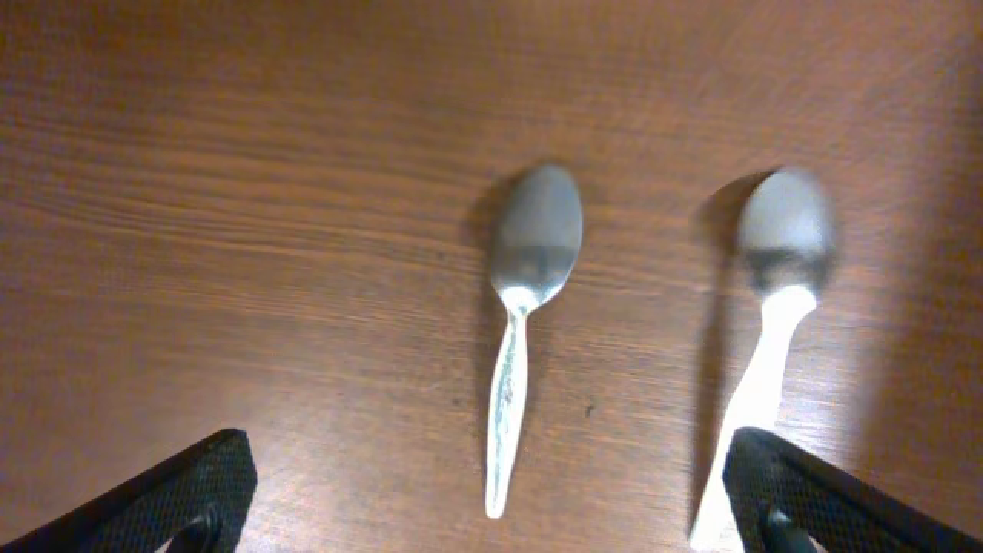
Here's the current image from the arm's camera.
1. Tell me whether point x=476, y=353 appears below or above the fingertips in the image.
Above
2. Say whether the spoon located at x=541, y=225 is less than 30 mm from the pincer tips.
No
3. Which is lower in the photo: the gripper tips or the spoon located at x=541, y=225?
The gripper tips
